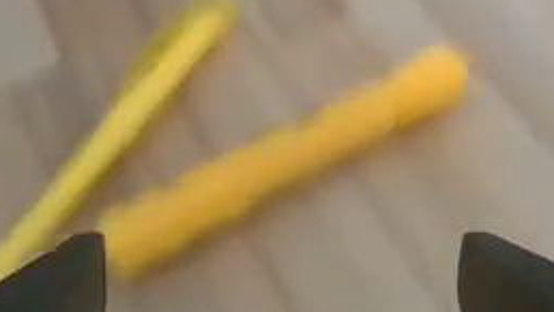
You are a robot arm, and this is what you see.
Question: Distance to the point at x=424, y=248 exceeds distance to the point at x=39, y=289 by how much?
A: 12 centimetres
B: 20 centimetres
Answer: A

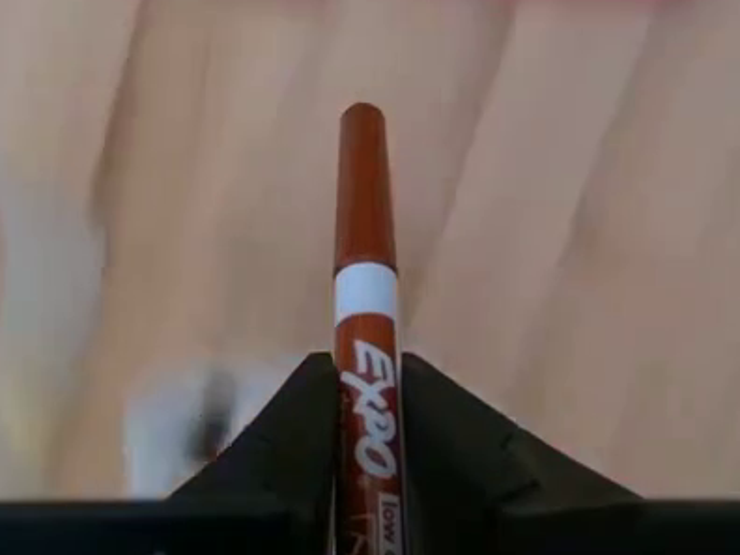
Question: Distance to the brown marker at x=361, y=329 exceeds distance to the point at x=12, y=548 by how much?
A: 10 centimetres
B: 4 centimetres
C: 17 centimetres
D: 6 centimetres
Answer: D

